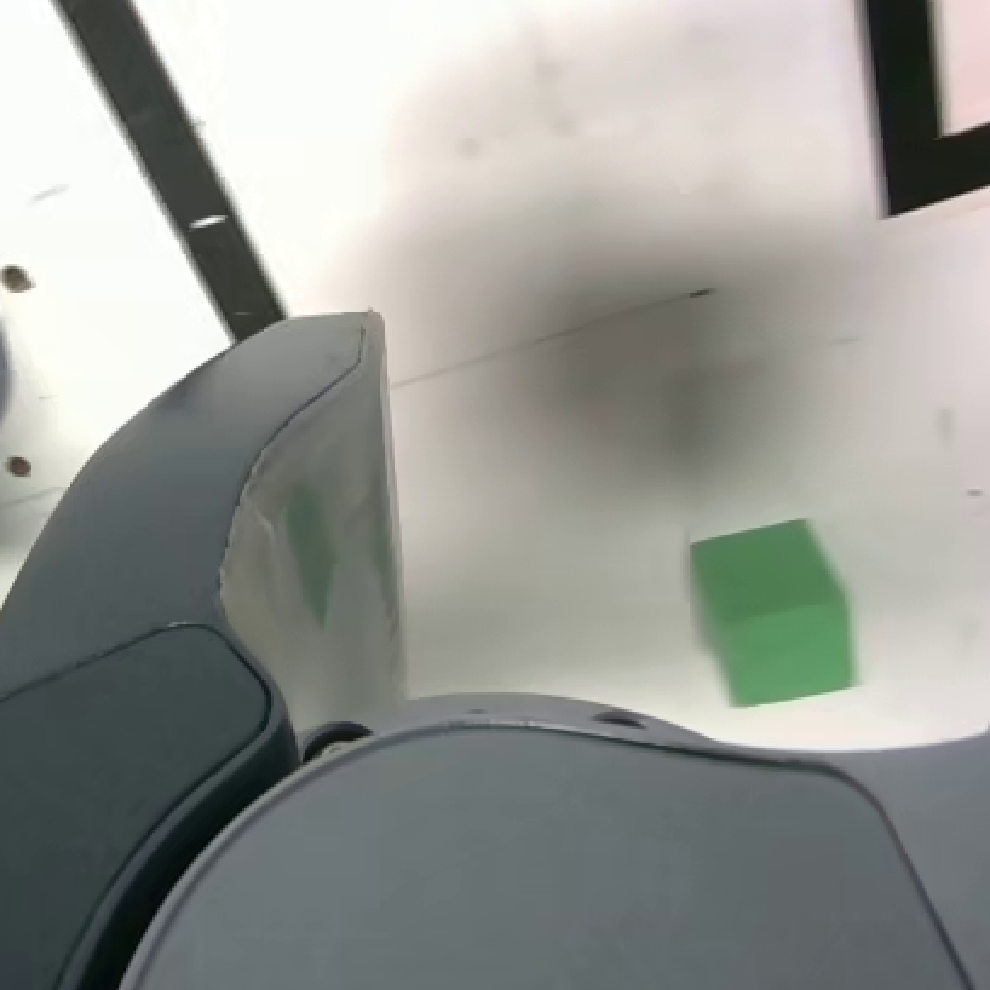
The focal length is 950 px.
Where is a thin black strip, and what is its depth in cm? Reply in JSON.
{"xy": [107, 32], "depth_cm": 24.6}
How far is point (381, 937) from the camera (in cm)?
5.1
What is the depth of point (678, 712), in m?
0.369
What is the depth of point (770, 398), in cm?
29.5
